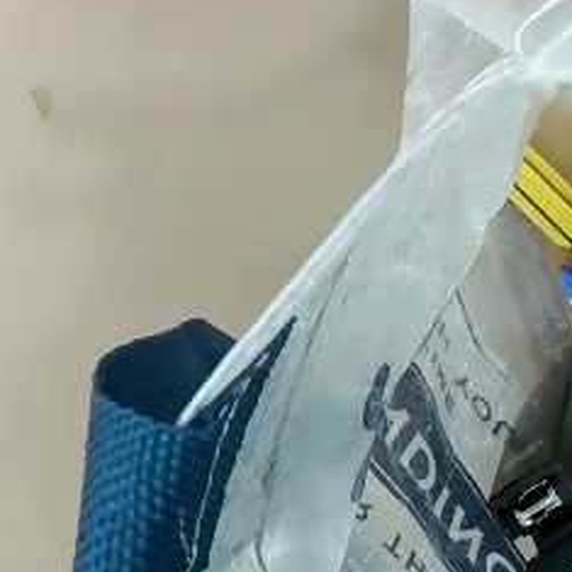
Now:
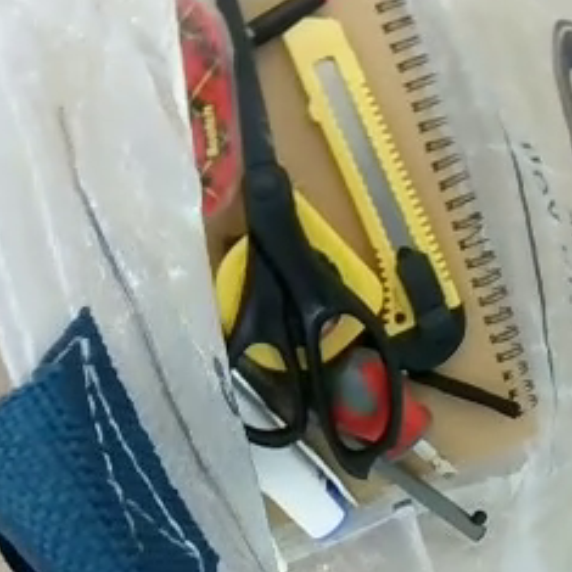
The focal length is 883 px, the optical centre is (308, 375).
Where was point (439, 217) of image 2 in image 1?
out of view
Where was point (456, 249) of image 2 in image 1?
out of view
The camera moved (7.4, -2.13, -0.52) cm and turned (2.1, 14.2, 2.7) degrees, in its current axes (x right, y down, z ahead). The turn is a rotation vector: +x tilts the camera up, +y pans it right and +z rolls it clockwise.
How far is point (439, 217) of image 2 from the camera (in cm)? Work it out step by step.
Match in image 1: out of view, so can't triangulate
Estimated depth: about 33.9 cm
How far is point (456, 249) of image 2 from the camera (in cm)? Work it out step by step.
Match in image 1: out of view, so can't triangulate
Estimated depth: about 34.6 cm
